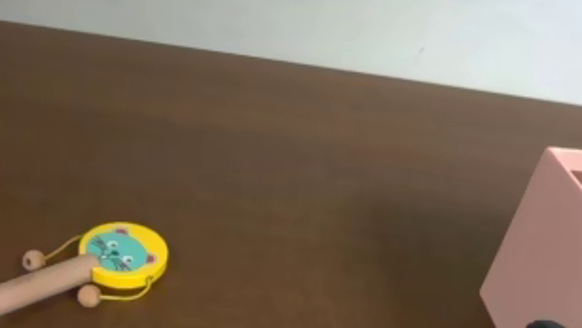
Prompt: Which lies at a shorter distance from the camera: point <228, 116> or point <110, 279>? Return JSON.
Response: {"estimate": "point <110, 279>"}

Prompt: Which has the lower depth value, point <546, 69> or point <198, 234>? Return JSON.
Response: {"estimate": "point <198, 234>"}

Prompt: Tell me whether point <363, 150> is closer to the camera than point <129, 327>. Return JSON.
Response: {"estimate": false}

